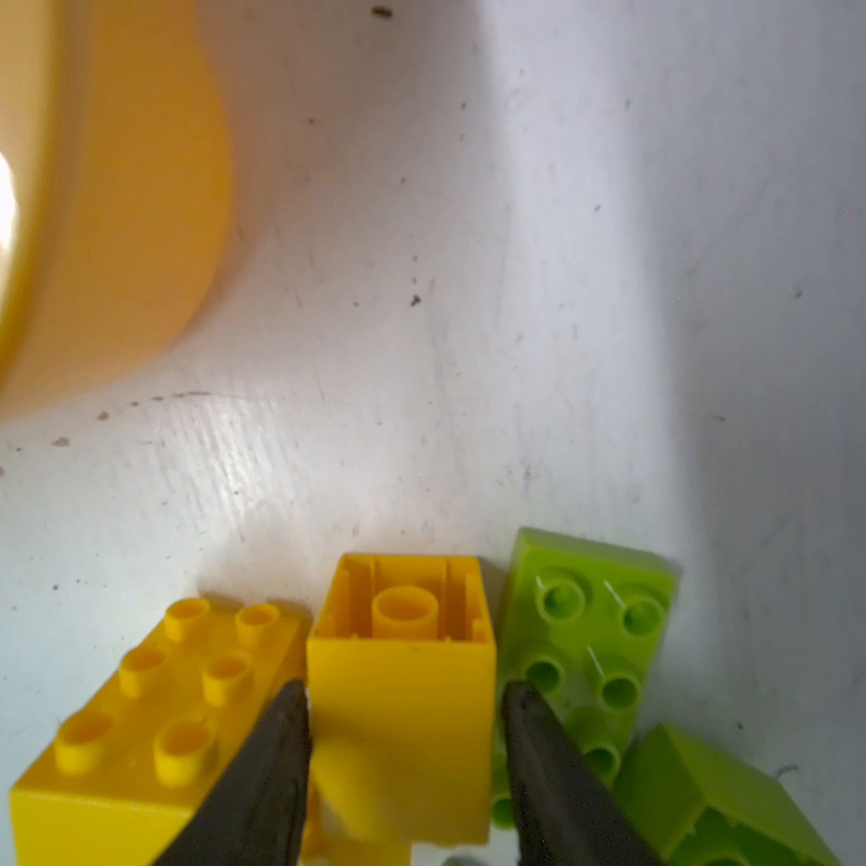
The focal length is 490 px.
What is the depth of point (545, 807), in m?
0.072
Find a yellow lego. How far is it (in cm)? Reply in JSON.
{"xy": [399, 647], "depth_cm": 8.2}
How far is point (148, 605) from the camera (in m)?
0.119
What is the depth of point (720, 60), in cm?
9.0
